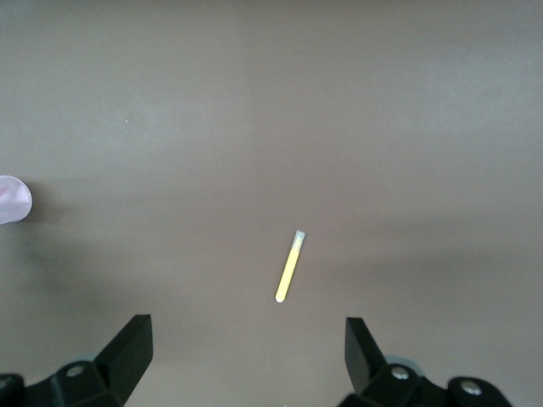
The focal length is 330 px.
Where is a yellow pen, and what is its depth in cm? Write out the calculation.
Position in the image: (288, 271)
Opposite edges: (278, 302), (301, 231)
Size in the image = √((301 - 278)² + (302 - 231)²) = 75 px
Physical size ≈ 13.5 cm
Distance = focal length · physical size / size in the image = 330 · 13.5 / 75 = 59.4 cm
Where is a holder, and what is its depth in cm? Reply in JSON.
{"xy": [13, 199], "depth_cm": 53.0}
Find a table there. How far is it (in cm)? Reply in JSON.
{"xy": [248, 326], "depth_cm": 59.6}
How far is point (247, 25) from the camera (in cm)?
53.2
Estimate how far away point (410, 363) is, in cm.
59.8
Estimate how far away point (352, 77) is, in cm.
53.8
